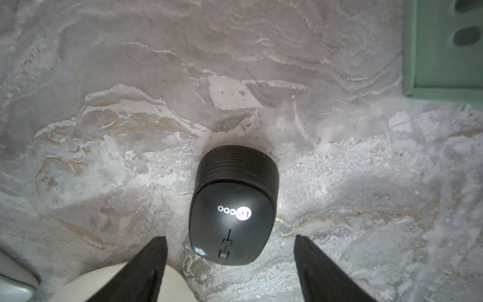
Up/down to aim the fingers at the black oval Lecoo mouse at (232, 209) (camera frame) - up
